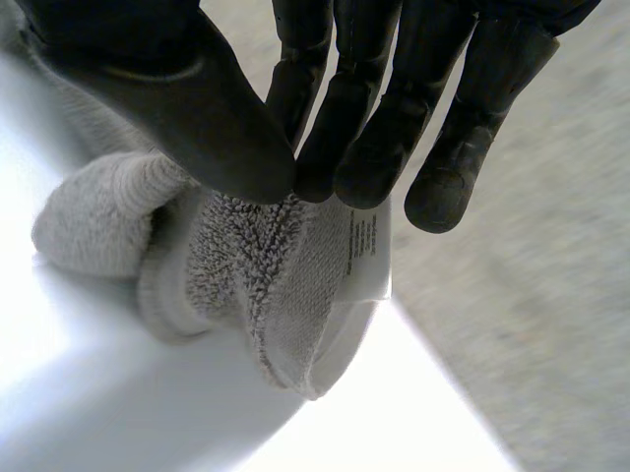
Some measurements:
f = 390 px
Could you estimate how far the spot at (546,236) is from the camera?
That's 522 mm.

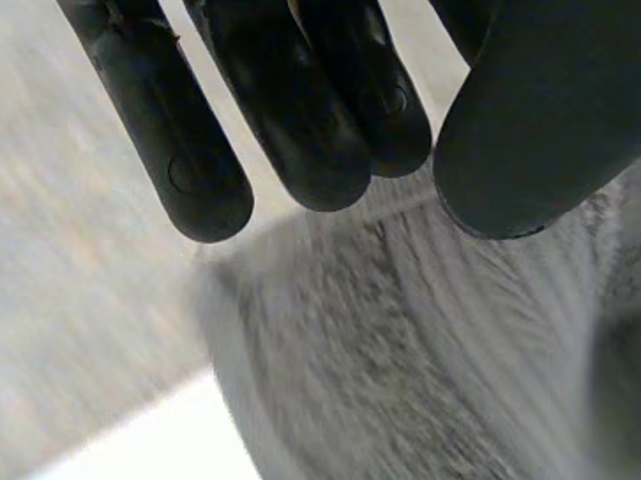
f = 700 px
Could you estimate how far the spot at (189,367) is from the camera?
That's 624 mm.

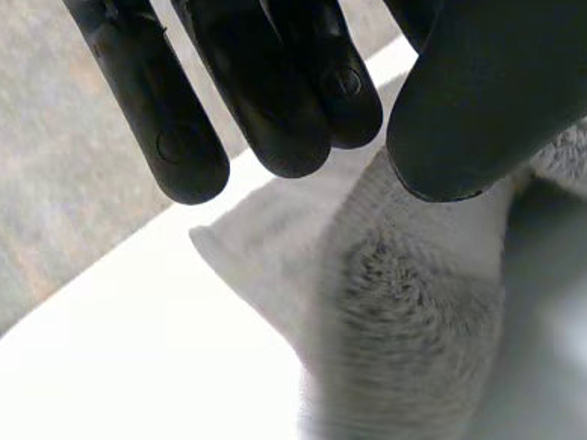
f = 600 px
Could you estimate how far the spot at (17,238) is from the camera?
That's 614 mm.

